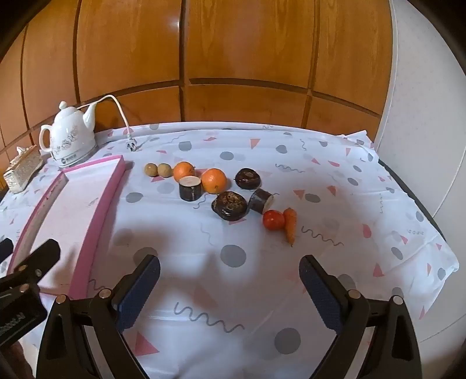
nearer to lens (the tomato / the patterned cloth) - the tomato
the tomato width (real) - 30 mm
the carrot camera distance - 230 mm
